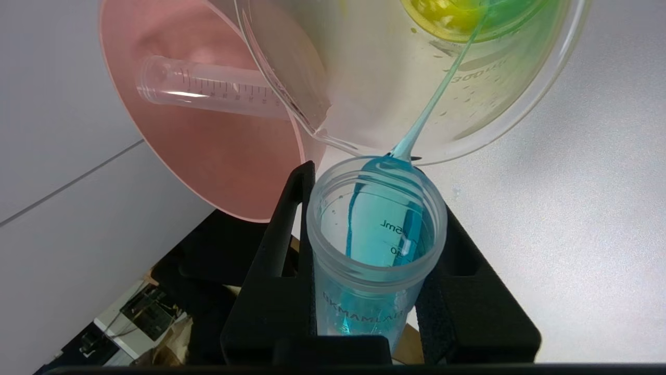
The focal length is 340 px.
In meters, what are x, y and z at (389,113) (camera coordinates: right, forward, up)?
(0.038, 0.213, 0.045)

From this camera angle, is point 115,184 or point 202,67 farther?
point 115,184

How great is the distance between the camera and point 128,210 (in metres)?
0.45

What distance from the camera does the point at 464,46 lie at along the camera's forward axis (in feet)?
0.54

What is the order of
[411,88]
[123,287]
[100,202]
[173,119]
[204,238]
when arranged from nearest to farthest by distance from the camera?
[411,88] < [173,119] < [100,202] < [123,287] < [204,238]

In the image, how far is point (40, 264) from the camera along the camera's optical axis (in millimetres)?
370

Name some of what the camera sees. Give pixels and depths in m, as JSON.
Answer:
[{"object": "pink bowl", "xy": [208, 171], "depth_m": 0.253}]

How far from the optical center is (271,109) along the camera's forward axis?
21.4 cm

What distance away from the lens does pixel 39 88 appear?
0.808ft

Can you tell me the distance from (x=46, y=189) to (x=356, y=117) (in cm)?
29.9

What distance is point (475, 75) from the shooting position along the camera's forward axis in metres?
0.17

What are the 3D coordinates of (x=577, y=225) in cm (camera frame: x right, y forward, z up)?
(14.3, 19.1, -2.3)

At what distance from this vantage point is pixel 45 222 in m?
0.34

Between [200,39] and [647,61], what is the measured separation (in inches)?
9.20

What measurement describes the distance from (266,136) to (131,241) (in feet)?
1.24

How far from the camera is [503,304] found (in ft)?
0.23

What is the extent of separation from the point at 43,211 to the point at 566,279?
449mm

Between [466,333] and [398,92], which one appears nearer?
[466,333]
